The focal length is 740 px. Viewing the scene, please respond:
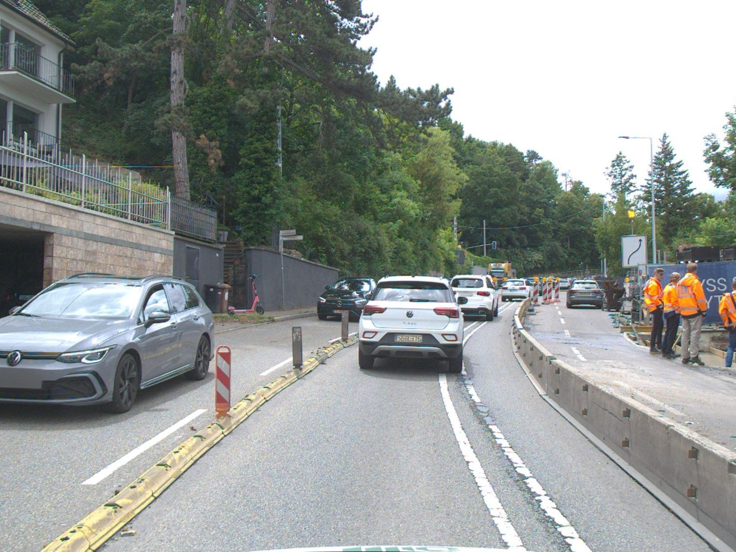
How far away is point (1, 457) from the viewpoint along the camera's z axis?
6143 mm

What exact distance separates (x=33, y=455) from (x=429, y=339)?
21.0ft

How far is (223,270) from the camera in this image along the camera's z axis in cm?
2557

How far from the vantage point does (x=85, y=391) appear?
786 centimetres

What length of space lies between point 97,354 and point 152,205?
48.7 feet

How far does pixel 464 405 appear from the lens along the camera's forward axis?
931 centimetres

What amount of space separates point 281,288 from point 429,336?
56.1ft

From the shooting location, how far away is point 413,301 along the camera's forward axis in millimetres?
11820

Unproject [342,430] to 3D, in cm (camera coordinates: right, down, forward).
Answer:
(-26, 149, 751)

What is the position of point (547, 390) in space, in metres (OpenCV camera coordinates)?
(2.54, 1.54, 10.55)

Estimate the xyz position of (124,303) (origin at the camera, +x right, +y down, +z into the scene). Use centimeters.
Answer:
(-344, 37, 1050)

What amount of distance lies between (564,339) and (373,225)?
23.7 m

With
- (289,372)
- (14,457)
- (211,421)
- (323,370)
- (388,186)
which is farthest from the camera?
(388,186)

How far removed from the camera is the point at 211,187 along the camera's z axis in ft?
101

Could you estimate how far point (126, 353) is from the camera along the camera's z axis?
325 inches

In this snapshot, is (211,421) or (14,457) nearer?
(14,457)

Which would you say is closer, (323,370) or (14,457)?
(14,457)

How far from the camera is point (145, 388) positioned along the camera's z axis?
28.3 ft

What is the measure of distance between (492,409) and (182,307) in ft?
14.5

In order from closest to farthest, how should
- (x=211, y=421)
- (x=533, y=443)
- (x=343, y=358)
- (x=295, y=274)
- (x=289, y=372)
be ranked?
(x=533, y=443) → (x=211, y=421) → (x=289, y=372) → (x=343, y=358) → (x=295, y=274)

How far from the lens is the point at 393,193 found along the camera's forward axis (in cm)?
5412

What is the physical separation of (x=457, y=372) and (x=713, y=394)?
3754 millimetres

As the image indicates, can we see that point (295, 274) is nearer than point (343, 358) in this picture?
No
